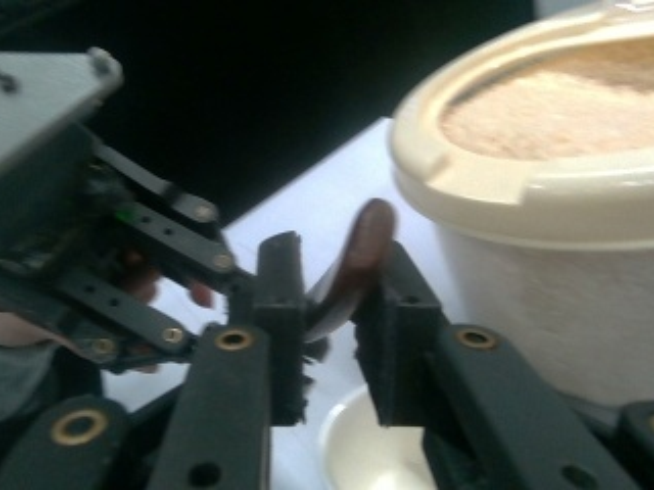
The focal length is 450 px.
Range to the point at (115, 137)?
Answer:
approx. 103.1 centimetres
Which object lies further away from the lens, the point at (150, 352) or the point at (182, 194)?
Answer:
the point at (182, 194)
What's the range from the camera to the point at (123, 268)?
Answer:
approx. 17.6 centimetres
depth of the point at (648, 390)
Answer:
approx. 20.2 centimetres
